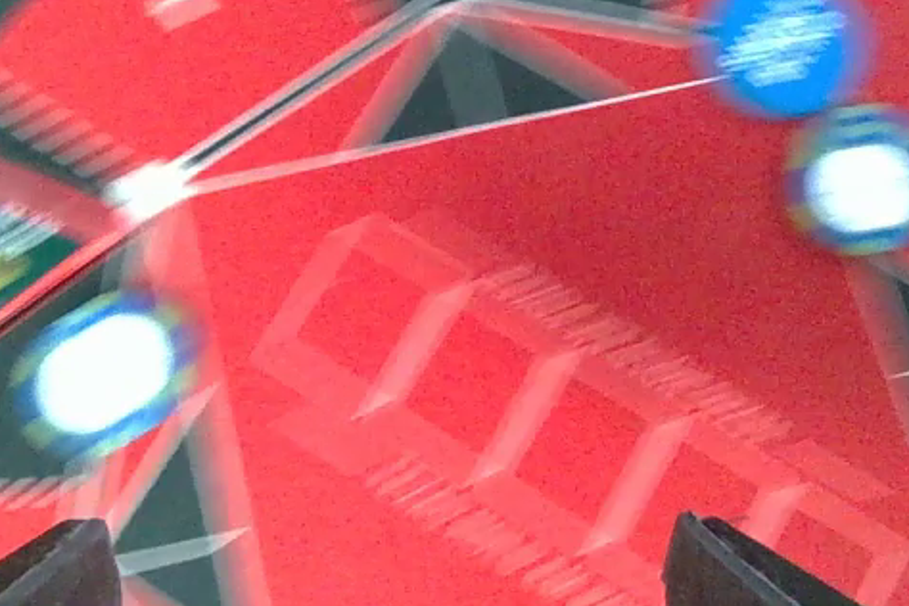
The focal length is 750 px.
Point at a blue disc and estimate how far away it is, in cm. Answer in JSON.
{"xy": [789, 48], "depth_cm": 23.5}
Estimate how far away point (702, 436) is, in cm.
21.7
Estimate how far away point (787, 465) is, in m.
0.216
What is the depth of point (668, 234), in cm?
22.6
